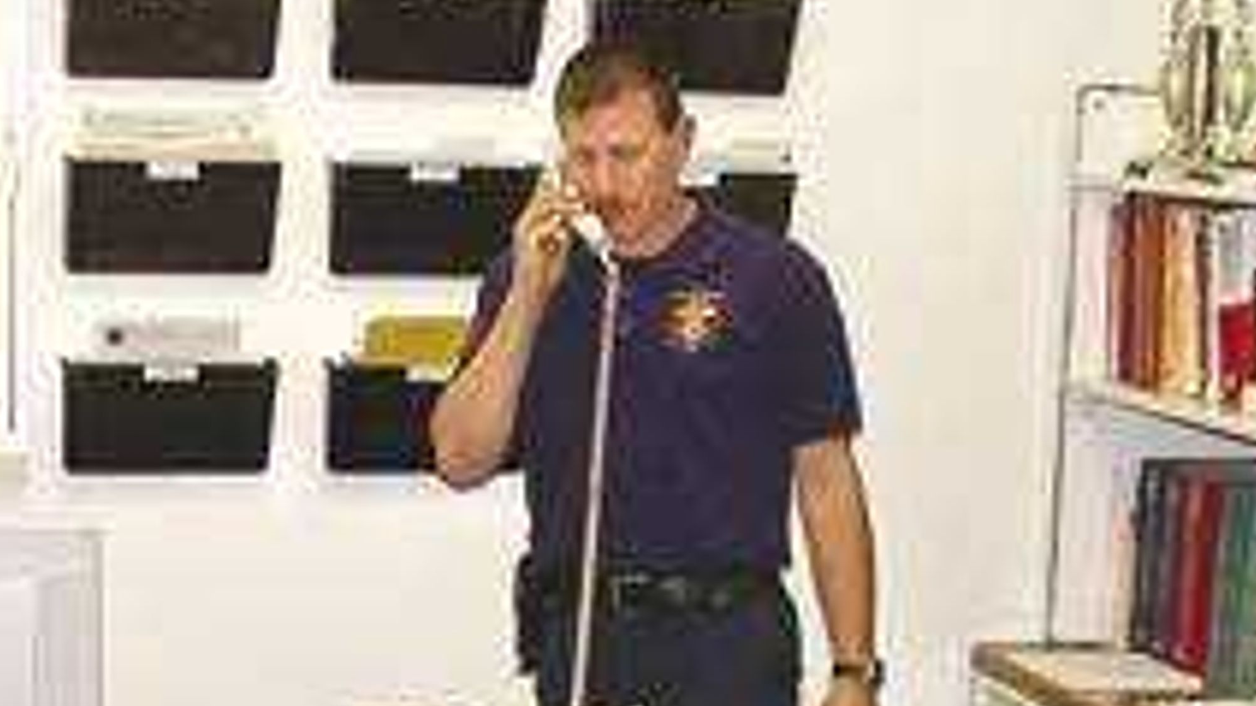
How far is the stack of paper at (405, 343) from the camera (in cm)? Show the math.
Edge pixels: (357, 344), (466, 343)
Real span: about 17.3 cm
Span in pixels = sqrt((466 - 357)^2 + (344 - 343)^2) = 109 px
Focal length: about 3330 px
Distance from the camera = focal length * real span / span in pixels = 3330 * 17.3 / 109 = 528.5 cm
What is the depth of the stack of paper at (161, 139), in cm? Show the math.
Edge pixels: (71, 136), (276, 136)
Real span: about 31.7 cm
Span in pixels = 276 - 71 = 205 px
Distance from the camera = focal length * real span / span in pixels = 3330 * 31.7 / 205 = 514.9 cm
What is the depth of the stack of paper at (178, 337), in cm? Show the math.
Edge pixels: (93, 340), (241, 340)
Real span: about 23.3 cm
Span in pixels = 241 - 93 = 148 px
Distance from the camera = focal length * real span / span in pixels = 3330 * 23.3 / 148 = 524.2 cm
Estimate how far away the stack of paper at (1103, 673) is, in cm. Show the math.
Edge pixels: (1020, 668), (1193, 674)
Real span: about 27.8 cm
Span in pixels = sqrt((1193 - 1020)^2 + (674 - 668)^2) = 173 px
Distance from the camera = focal length * real span / span in pixels = 3330 * 27.8 / 173 = 535.1 cm
